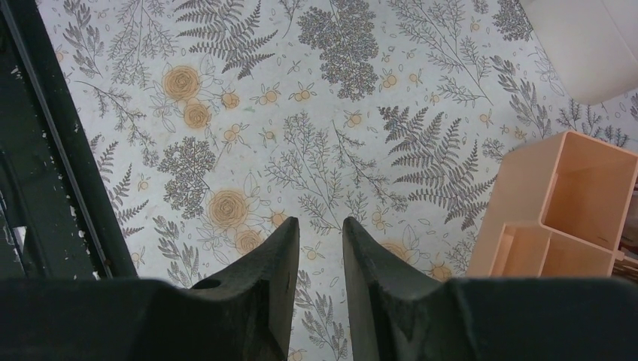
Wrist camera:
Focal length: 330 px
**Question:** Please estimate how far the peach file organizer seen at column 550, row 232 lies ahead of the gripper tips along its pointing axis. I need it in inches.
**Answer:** 2.1 in

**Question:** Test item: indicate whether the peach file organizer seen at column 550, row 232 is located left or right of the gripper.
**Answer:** right

